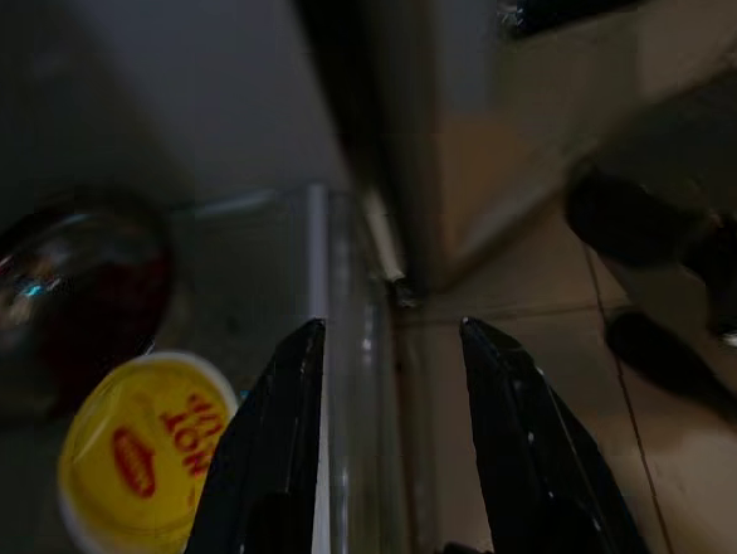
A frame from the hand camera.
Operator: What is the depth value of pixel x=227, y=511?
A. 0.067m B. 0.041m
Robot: A. 0.067m
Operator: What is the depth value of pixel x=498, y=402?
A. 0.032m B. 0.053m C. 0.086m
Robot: C. 0.086m
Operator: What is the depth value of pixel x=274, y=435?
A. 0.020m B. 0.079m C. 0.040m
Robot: B. 0.079m
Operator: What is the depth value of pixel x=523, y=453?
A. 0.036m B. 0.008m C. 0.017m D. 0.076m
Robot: D. 0.076m
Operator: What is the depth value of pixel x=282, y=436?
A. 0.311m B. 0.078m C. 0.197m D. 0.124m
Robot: B. 0.078m
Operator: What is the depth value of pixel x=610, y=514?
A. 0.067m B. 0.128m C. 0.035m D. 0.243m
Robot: A. 0.067m
